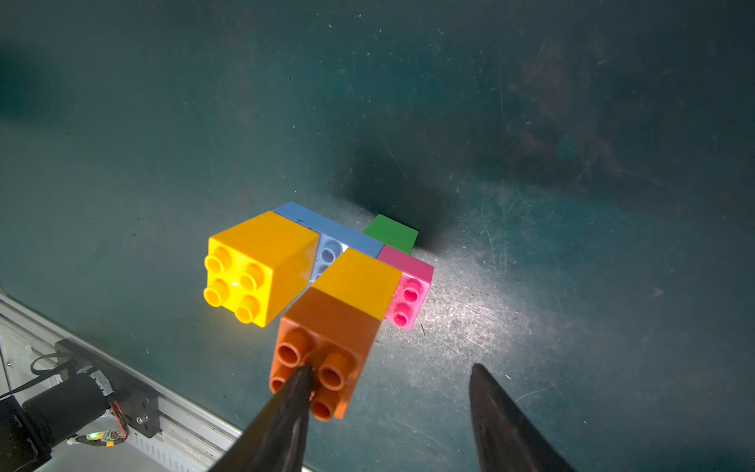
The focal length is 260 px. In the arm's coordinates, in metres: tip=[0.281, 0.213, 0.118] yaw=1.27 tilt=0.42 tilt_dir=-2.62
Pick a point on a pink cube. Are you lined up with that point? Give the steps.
Pink cube: at (409, 286)
Spot straight below the gripper: (413, 315)
Error right in the image: about -0.003 m
Error up in the image: about 0.016 m
Image right, in the arm's axes = (cos(yaw), sin(yaw)) = (cos(1.27), sin(1.27)) = (0.296, 0.955)
Image up, in the arm's axes = (-sin(yaw), cos(yaw)) = (-0.955, 0.296)
Move = error right * image right + error up * image up = -0.003 * (0.296, 0.955) + 0.016 * (-0.955, 0.296) = (-0.016, 0.002) m
Target = tip + move = (0.281, 0.213) + (-0.016, 0.002) = (0.265, 0.215) m
Distance to move = sqrt((-0.016)^2 + 0.002^2) = 0.016 m
Lined up (within 0.02 m)? 0.016 < 0.02, so yes
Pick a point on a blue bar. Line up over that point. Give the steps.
Blue bar: at (327, 229)
Spot straight below the gripper: (413, 315)
Error right in the image: about -0.053 m
Error up in the image: about 0.041 m
Image right, in the arm's axes = (cos(yaw), sin(yaw)) = (cos(1.27), sin(1.27)) = (0.296, 0.955)
Image up, in the arm's axes = (-sin(yaw), cos(yaw)) = (-0.955, 0.296)
Move = error right * image right + error up * image up = -0.053 * (0.296, 0.955) + 0.041 * (-0.955, 0.296) = (-0.055, -0.038) m
Target = tip + move = (0.281, 0.213) + (-0.055, -0.038) = (0.226, 0.175) m
Distance to move = sqrt((-0.055)^2 + (-0.038)^2) = 0.067 m
Lined up before moving (within 0.02 m)? 0.067 >= 0.02, so no
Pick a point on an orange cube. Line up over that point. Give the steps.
Orange cube: at (327, 327)
Spot straight below the gripper: (413, 315)
Error right in the image: about -0.020 m
Error up in the image: about 0.019 m (measured parallel to the ground, though from here the point appears below the landing spot)
Image right, in the arm's axes = (cos(yaw), sin(yaw)) = (cos(1.27), sin(1.27)) = (0.296, 0.955)
Image up, in the arm's axes = (-sin(yaw), cos(yaw)) = (-0.955, 0.296)
Move = error right * image right + error up * image up = -0.020 * (0.296, 0.955) + 0.019 * (-0.955, 0.296) = (-0.024, -0.013) m
Target = tip + move = (0.281, 0.213) + (-0.024, -0.013) = (0.257, 0.200) m
Distance to move = sqrt((-0.024)^2 + (-0.013)^2) = 0.027 m
Lined up before moving (within 0.02 m)? 0.027 >= 0.02, so no
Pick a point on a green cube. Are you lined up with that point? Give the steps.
Green cube: at (392, 232)
Spot straight below the gripper: (413, 315)
Error right in the image: about -0.023 m
Error up in the image: about 0.035 m
Image right, in the arm's axes = (cos(yaw), sin(yaw)) = (cos(1.27), sin(1.27)) = (0.296, 0.955)
Image up, in the arm's axes = (-sin(yaw), cos(yaw)) = (-0.955, 0.296)
Move = error right * image right + error up * image up = -0.023 * (0.296, 0.955) + 0.035 * (-0.955, 0.296) = (-0.040, -0.012) m
Target = tip + move = (0.281, 0.213) + (-0.040, -0.012) = (0.241, 0.201) m
Distance to move = sqrt((-0.040)^2 + (-0.012)^2) = 0.042 m
Lined up (within 0.02 m)? 0.042 >= 0.02, so no
